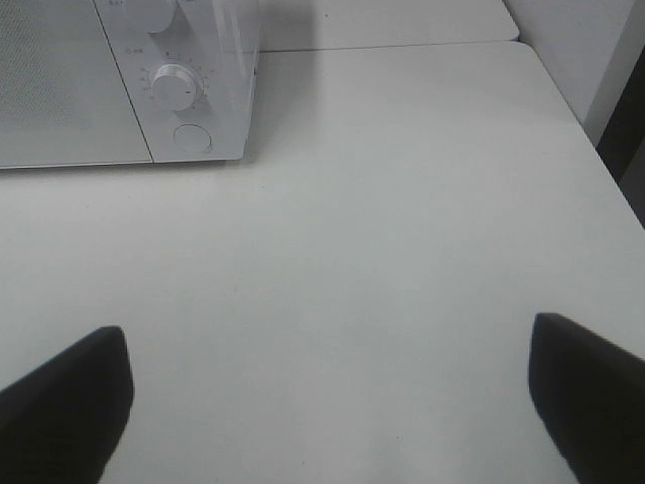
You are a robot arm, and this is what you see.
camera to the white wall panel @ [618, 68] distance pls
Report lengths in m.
0.501 meters

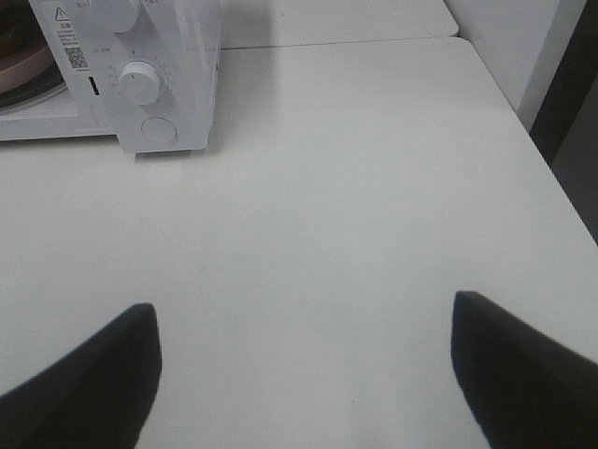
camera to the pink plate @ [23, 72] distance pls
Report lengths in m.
0.516 meters

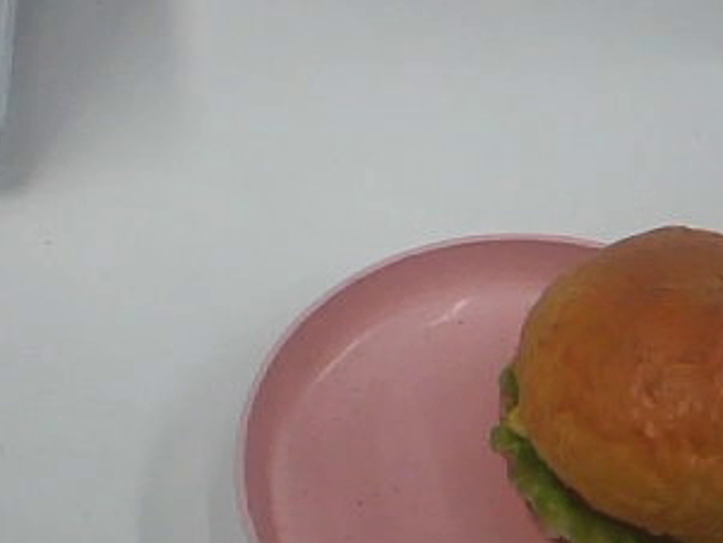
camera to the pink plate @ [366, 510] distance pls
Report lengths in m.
0.386 meters

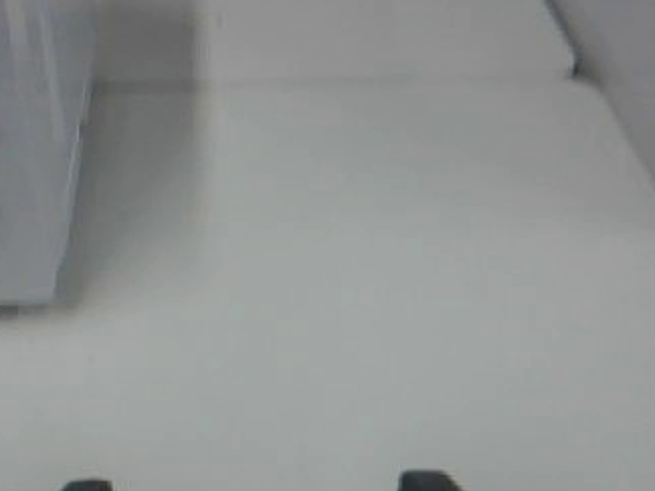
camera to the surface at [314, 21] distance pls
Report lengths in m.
0.800 meters

